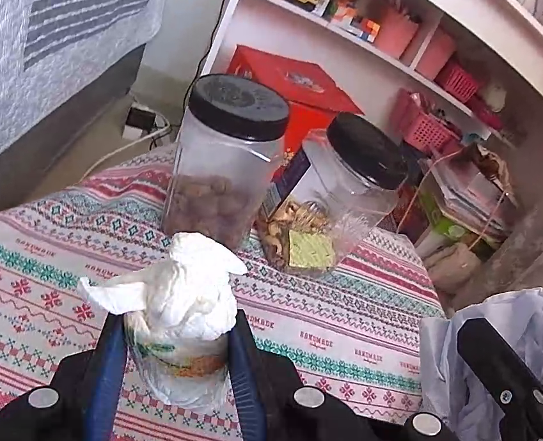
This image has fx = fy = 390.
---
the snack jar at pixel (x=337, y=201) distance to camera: 37.0 cm
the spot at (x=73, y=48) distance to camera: 52.1 cm
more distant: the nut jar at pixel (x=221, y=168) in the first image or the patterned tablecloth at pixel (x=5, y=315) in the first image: The nut jar
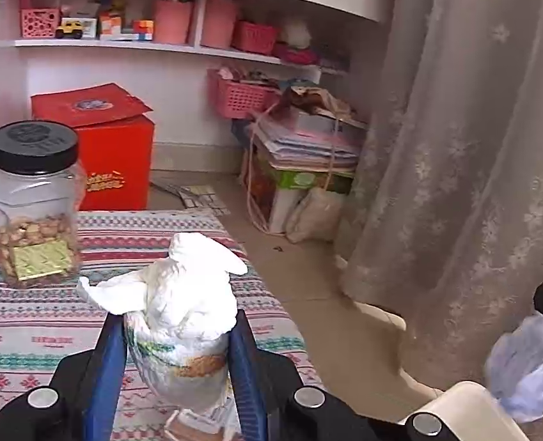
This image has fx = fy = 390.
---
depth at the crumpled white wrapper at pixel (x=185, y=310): 10.1 cm
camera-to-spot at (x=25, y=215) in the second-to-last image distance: 33.0 cm
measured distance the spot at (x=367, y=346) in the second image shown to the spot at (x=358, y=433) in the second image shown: 80.1 cm
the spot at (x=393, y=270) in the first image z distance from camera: 54.3 cm
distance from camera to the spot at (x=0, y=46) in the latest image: 64.7 cm
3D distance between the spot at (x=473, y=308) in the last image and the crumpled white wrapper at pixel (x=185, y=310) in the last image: 63.9 cm
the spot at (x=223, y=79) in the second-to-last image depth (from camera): 35.3 cm
